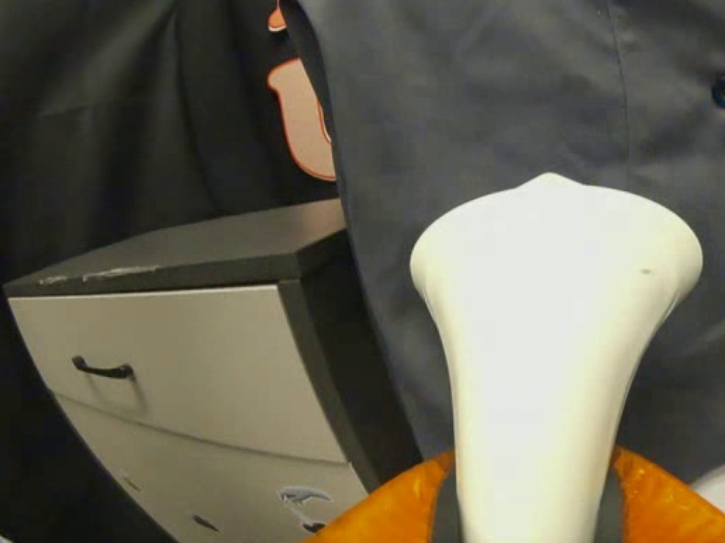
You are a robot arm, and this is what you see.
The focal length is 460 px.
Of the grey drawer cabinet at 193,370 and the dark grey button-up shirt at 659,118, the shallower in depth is the dark grey button-up shirt.
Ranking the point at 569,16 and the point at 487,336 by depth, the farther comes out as the point at 569,16.
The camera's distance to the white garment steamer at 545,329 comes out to 109 mm.
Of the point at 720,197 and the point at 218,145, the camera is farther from the point at 218,145.
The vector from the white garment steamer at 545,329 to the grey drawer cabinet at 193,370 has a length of 305 mm.
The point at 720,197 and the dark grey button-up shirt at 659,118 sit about 49 mm from each other.
